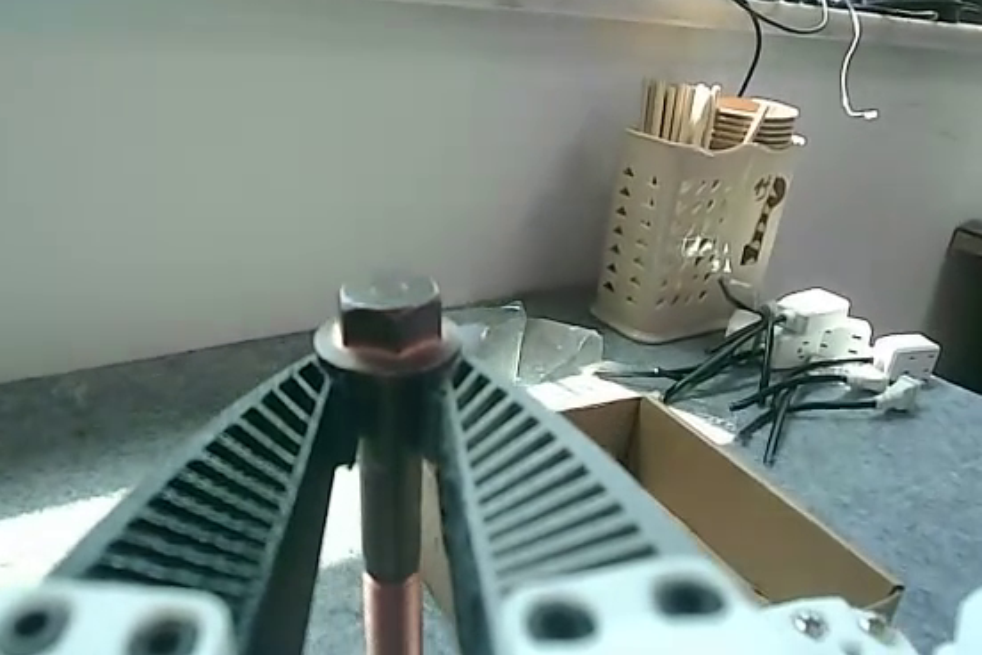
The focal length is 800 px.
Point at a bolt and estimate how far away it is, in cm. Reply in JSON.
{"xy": [390, 315], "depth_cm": 12.0}
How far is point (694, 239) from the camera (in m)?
0.614
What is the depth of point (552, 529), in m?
0.087
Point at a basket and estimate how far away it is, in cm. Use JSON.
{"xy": [694, 212], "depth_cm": 60.4}
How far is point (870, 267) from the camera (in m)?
0.937
